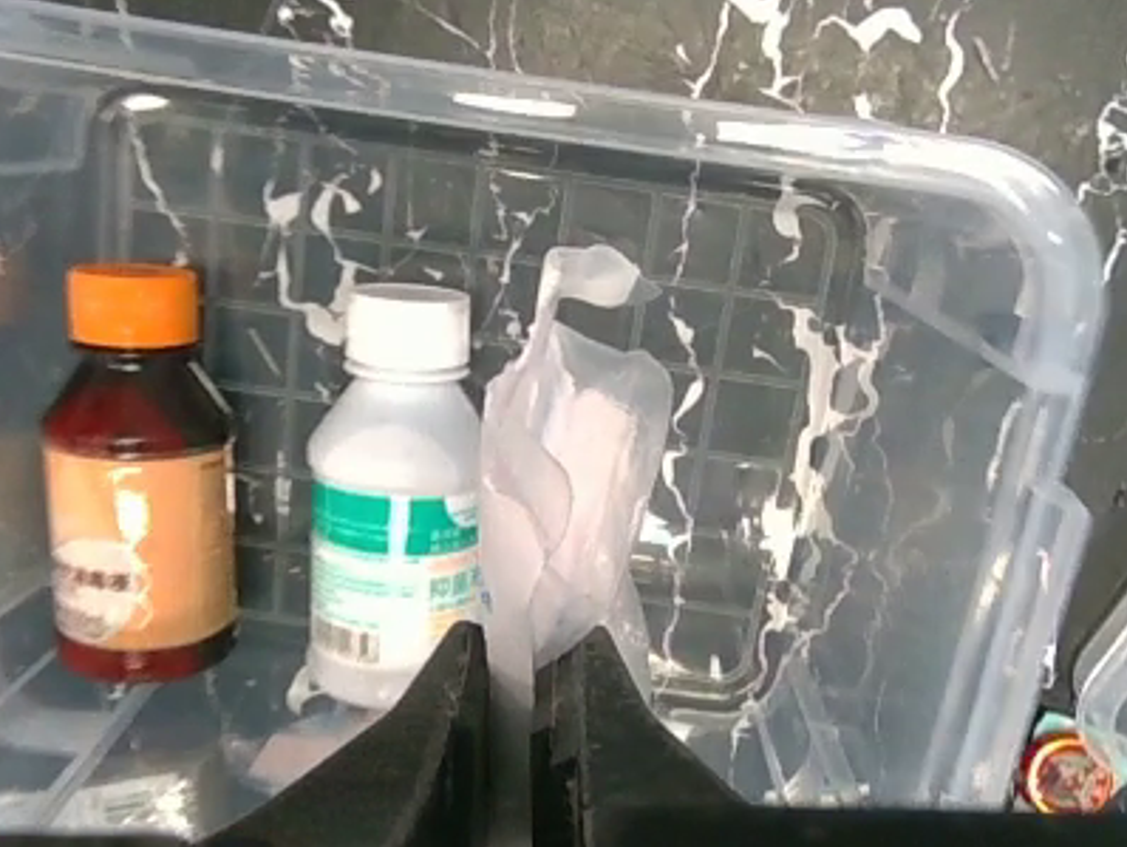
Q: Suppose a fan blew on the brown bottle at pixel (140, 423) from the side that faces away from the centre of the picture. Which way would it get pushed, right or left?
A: right
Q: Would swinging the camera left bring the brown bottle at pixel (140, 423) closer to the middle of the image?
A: yes
